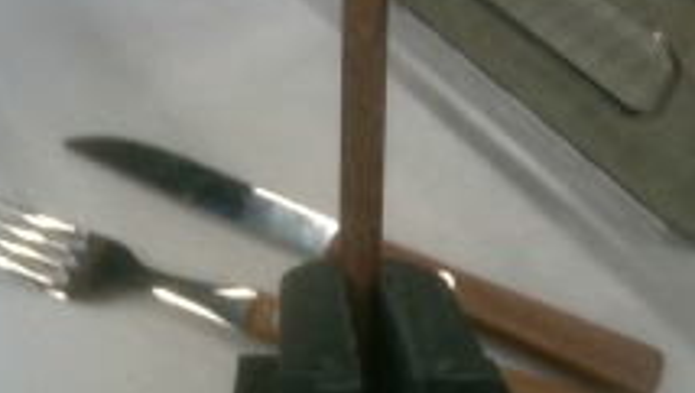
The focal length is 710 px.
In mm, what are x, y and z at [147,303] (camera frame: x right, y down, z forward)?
(-63, 34, 216)

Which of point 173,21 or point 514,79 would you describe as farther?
point 173,21

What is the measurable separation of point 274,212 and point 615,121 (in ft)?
0.345

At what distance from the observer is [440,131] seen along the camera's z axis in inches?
9.61

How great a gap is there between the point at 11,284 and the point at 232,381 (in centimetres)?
8.3

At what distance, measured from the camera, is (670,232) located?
22.0 centimetres

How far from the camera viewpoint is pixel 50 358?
0.684 feet

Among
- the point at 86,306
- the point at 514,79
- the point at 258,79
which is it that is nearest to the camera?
the point at 86,306

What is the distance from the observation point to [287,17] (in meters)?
0.275

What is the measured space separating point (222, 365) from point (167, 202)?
6.2 centimetres

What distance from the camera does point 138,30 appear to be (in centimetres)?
27.7

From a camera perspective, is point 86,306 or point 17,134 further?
point 17,134

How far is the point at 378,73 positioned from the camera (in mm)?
83

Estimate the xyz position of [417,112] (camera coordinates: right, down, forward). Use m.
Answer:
(0.023, -0.028, 0.249)

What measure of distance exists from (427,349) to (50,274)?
0.181 m

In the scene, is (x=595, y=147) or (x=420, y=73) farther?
(x=420, y=73)

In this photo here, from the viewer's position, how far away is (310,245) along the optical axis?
22.3cm

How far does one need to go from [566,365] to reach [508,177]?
0.066 metres

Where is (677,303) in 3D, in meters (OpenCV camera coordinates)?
(0.094, 0.031, 0.208)

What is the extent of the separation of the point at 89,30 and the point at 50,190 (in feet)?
0.241

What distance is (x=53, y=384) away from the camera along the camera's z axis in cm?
20.4

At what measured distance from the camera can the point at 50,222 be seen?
0.767 ft

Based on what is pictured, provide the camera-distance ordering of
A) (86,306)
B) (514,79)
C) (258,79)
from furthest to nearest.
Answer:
1. (258,79)
2. (514,79)
3. (86,306)
